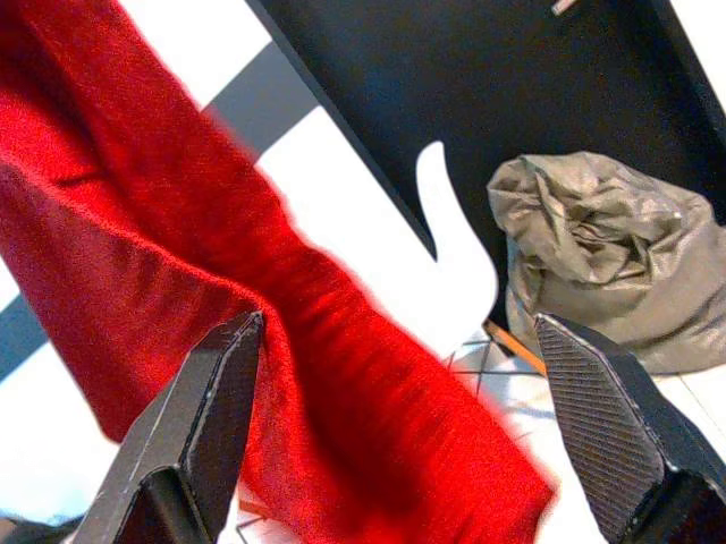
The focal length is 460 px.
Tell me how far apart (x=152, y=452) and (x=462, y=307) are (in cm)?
105.0

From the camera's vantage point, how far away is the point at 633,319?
38.21 inches

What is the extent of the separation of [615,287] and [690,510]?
3.352ft

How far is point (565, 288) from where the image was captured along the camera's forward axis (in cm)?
104.6

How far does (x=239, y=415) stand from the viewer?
0.09m

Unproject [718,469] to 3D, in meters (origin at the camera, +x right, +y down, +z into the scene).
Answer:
(0.051, 0.030, 0.066)

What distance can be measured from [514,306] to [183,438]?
1184 millimetres

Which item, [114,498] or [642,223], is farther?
[642,223]

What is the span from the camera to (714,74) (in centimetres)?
105.5

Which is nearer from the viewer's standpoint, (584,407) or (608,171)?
(584,407)

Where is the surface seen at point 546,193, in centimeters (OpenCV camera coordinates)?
(42.3, -16.0, 104.7)

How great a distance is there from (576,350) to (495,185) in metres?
1.16

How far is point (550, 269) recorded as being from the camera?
3.430 feet

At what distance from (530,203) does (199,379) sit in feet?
3.66

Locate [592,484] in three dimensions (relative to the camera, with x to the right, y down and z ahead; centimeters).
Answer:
(4.4, 4.3, 8.7)

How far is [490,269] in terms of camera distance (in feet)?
3.04

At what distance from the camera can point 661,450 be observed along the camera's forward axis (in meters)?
0.07

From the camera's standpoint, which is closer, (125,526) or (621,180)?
(125,526)

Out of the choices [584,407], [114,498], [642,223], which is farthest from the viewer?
[642,223]

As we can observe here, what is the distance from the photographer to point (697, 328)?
37.31 inches

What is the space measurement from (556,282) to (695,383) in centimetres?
34.1

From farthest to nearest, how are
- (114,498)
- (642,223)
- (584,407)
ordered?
(642,223)
(584,407)
(114,498)

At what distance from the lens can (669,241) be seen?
0.92 m
